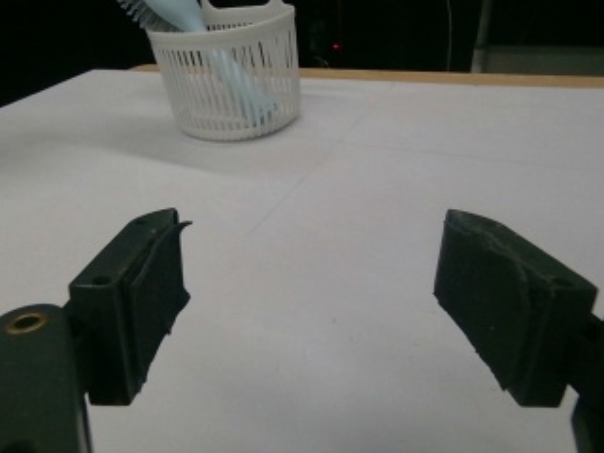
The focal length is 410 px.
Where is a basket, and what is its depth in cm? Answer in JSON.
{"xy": [229, 67], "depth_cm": 31.7}
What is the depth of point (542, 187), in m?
0.247
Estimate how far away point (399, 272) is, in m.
0.208
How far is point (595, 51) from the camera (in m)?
1.314
